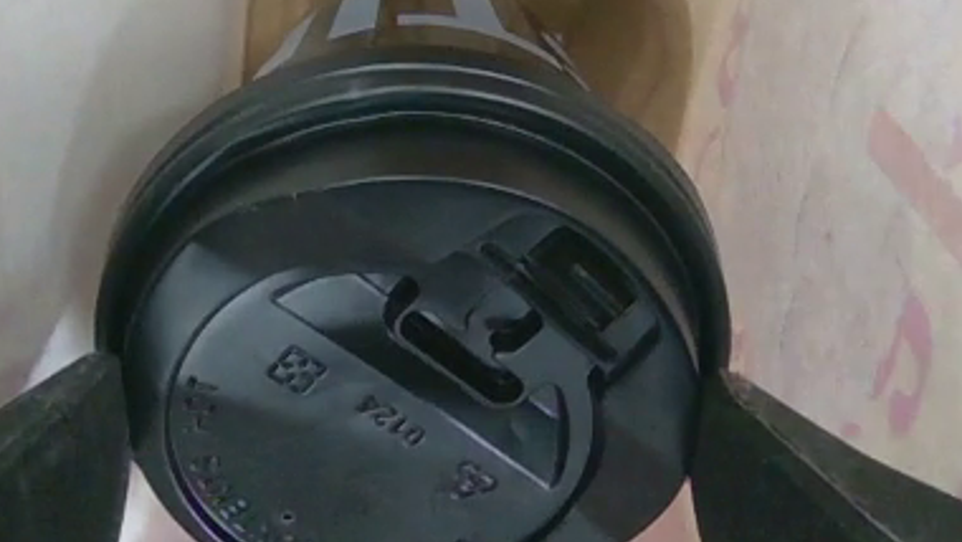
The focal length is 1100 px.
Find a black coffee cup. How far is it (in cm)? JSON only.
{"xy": [411, 315], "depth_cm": 13.3}
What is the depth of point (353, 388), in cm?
13.6
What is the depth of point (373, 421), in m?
0.138
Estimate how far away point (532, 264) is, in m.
0.130
